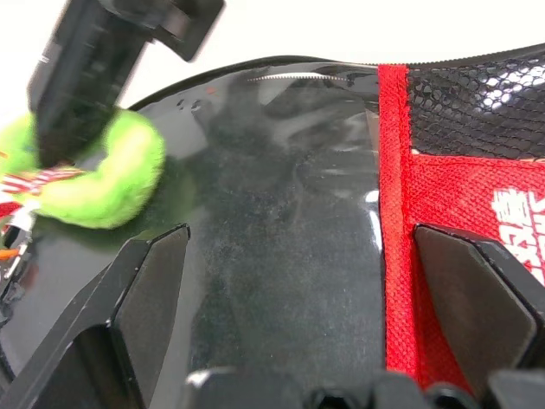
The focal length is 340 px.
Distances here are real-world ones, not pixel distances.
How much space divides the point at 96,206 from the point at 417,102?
12.8 centimetres

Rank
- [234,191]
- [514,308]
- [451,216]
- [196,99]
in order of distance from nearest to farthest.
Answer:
[514,308]
[451,216]
[234,191]
[196,99]

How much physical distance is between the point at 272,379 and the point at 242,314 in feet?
0.20

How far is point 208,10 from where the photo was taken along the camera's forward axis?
13.0 cm

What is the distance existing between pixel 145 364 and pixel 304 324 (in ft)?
0.17

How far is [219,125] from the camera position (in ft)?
0.53

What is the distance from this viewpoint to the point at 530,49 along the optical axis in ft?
0.42

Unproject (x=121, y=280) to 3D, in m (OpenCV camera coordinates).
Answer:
(-0.030, 0.015, 0.068)

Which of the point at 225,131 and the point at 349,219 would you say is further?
the point at 225,131

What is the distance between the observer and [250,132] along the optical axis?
157 millimetres

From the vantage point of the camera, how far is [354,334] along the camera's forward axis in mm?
98

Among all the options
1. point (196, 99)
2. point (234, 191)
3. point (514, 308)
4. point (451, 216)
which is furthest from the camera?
point (196, 99)

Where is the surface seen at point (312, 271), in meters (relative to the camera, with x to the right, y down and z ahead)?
(0.013, 0.022, 0.112)

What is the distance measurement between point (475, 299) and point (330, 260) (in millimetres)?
44

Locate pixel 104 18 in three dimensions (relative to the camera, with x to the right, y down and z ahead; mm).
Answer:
(-54, -60, 111)

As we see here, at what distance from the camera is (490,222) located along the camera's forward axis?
10.4 cm

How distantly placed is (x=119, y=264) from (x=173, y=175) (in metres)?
0.08

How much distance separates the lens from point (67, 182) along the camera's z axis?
0.13 m

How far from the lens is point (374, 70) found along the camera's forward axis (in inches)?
6.03

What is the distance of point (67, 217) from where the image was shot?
13.2 cm

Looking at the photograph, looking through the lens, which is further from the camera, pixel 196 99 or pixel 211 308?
pixel 196 99

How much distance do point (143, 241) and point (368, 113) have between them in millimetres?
100
